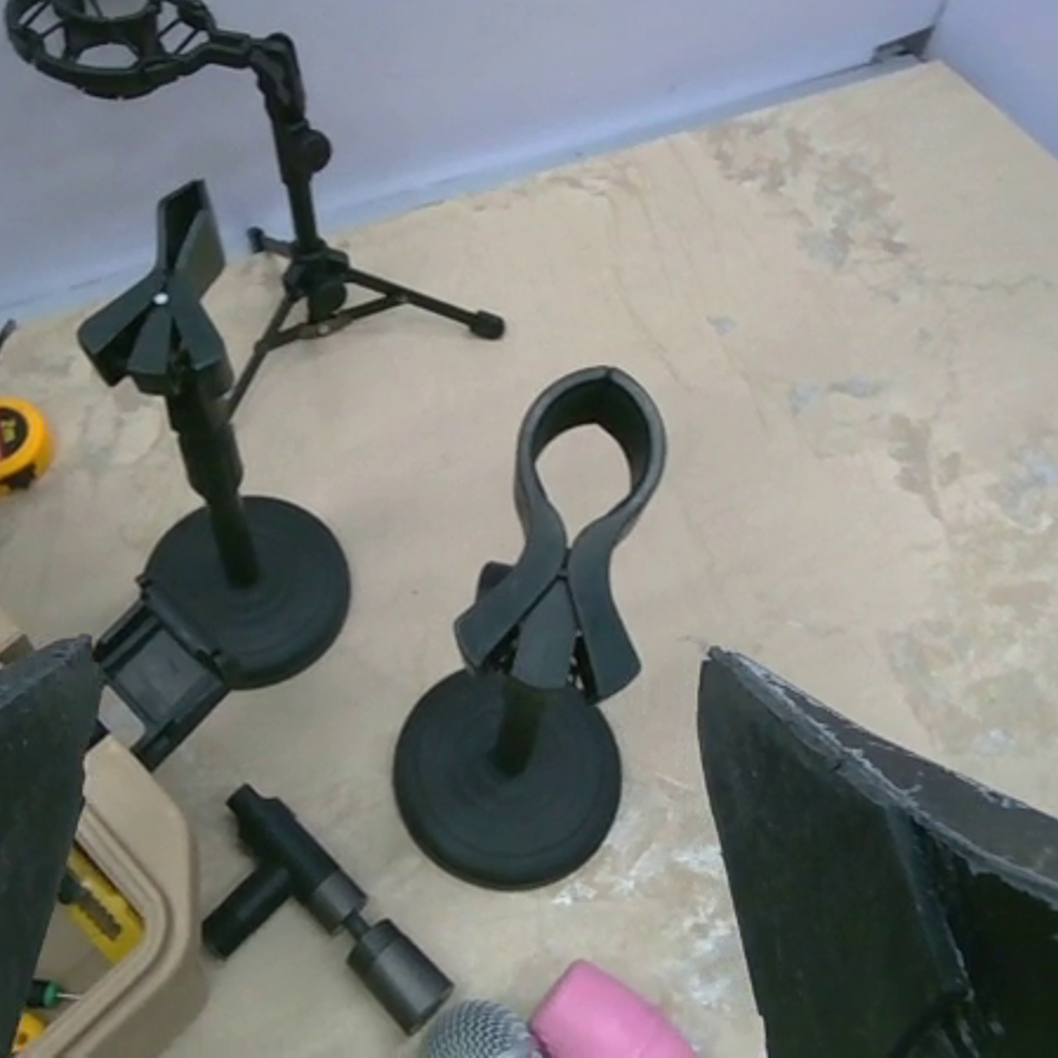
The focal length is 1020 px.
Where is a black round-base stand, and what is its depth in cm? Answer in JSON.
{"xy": [510, 781], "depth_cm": 47.5}
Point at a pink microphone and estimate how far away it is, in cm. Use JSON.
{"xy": [594, 1009], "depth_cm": 39.9}
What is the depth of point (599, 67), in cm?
72.3
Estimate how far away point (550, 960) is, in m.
0.447
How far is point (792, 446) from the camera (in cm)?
60.6
